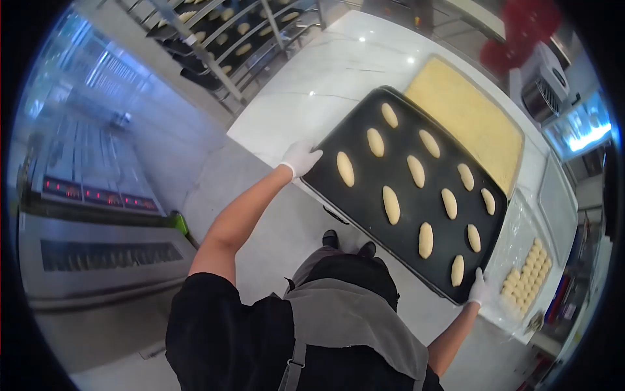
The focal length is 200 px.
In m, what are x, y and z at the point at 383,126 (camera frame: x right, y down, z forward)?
(0.203, -0.186, 0.528)

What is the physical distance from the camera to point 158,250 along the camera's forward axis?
46.27 inches

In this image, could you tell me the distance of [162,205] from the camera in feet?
4.65

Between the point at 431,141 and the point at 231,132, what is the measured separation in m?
0.73

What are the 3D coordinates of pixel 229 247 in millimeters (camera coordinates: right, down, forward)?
(-168, 113, 366)

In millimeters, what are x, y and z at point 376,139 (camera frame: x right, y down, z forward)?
(174, -140, 514)

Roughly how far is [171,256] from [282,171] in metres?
1.39

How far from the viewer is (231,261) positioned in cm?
33.7

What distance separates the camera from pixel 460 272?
390mm

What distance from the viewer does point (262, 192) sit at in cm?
41.7

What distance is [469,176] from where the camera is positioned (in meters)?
0.47

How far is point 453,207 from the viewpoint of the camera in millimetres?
444

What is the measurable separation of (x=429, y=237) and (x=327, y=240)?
1.00 m

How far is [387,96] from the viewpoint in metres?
0.54

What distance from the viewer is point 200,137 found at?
1.45m

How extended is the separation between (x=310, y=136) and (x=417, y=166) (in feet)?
1.27
